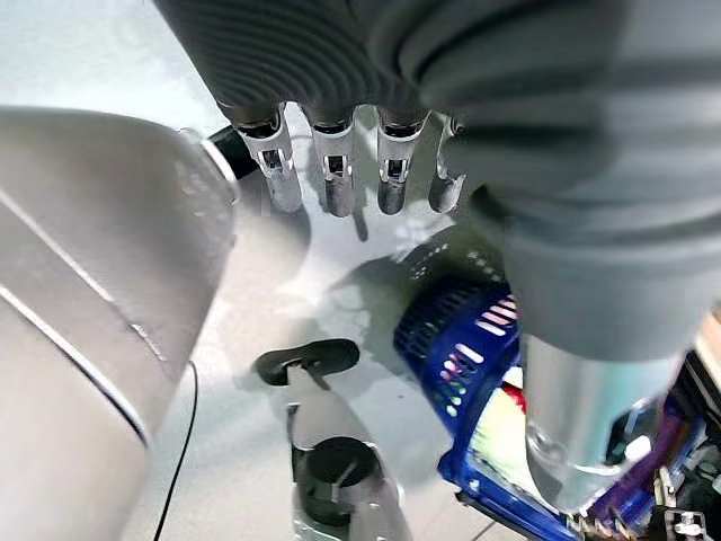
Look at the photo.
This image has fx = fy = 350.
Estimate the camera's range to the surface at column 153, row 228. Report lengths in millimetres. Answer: 117 mm
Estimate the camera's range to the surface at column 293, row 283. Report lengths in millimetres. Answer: 673 mm
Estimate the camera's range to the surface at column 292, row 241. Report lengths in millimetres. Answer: 648 mm
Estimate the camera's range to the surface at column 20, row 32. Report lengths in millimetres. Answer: 471 mm
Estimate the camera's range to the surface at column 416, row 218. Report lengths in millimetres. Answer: 687 mm
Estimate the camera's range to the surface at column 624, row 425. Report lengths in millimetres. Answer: 77 mm
